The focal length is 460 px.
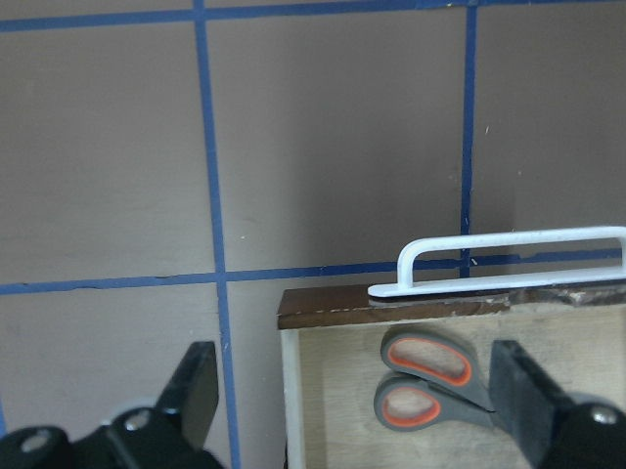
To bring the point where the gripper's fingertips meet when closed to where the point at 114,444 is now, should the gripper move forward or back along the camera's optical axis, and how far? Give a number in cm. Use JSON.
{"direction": "back", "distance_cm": 6.8}

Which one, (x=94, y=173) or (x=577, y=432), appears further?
(x=94, y=173)

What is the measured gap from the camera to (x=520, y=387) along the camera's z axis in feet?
0.397

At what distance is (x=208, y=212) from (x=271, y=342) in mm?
143

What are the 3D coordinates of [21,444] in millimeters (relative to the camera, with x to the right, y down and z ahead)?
(-59, 42, 90)

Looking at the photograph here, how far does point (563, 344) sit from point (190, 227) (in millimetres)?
332

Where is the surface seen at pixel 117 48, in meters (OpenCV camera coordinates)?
(-0.180, -0.164, 0.404)

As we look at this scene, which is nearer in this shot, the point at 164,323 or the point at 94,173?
the point at 94,173

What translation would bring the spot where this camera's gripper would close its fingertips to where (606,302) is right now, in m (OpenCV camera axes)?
(0.161, 0.003, 0.116)

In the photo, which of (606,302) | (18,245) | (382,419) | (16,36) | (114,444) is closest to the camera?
(114,444)

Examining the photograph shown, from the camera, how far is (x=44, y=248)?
0.435m

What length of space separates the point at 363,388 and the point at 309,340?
2.16 inches

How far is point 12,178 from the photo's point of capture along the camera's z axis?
42.2 cm

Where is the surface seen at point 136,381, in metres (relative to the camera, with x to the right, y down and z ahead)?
(-0.186, 0.150, 0.461)

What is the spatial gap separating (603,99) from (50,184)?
1.704ft

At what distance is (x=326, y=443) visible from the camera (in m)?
0.345

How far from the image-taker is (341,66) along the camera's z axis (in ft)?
1.350

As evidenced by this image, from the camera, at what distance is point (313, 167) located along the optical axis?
42.7 cm

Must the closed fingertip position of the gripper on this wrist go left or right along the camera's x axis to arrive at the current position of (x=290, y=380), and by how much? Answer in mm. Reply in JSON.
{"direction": "left", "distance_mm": 31}

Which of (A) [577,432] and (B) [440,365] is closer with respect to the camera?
(A) [577,432]

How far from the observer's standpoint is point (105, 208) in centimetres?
42.9

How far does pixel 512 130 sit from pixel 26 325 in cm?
50.3

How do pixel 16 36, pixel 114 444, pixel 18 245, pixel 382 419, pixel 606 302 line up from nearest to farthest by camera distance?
pixel 114 444, pixel 606 302, pixel 382 419, pixel 16 36, pixel 18 245

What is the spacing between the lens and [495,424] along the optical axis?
0.342m

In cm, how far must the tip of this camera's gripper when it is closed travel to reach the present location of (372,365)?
19.1

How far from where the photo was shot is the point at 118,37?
1.319ft

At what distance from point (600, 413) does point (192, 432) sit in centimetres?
9.4
